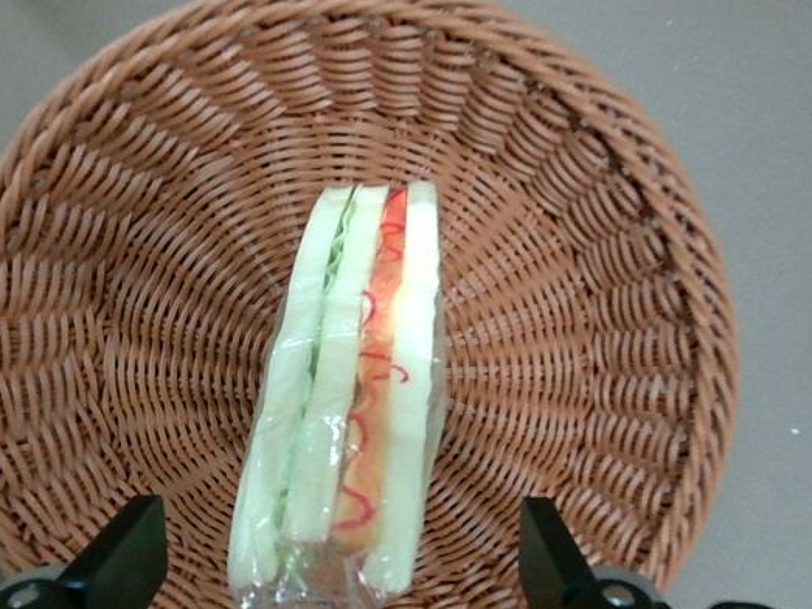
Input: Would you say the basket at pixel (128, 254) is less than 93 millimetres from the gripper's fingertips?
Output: No
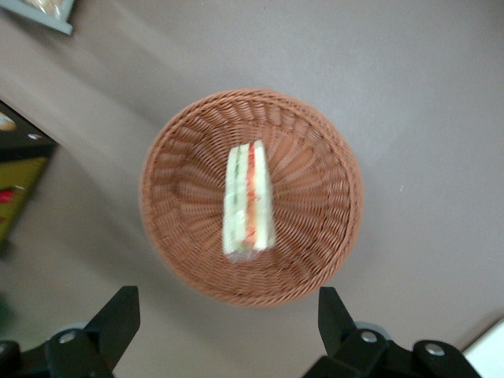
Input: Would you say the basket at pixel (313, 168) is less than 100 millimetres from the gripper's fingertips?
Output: No
